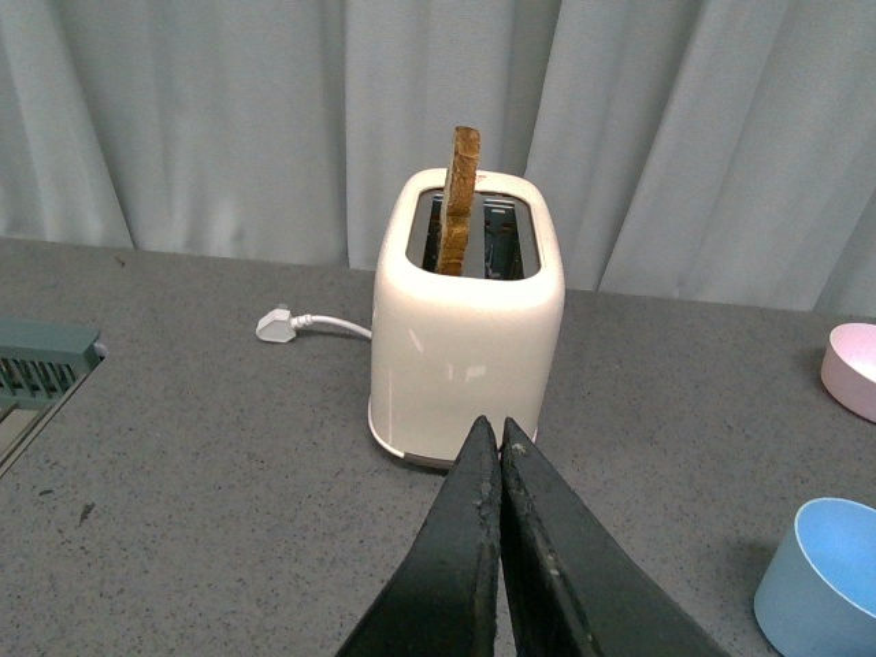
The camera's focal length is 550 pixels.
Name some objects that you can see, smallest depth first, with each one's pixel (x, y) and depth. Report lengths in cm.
1. light blue cup: [816, 596], 28.8 cm
2. bread slice: [456, 208], 33.4 cm
3. white toaster: [448, 352], 35.2 cm
4. gray green dish rack: [43, 364], 51.2 cm

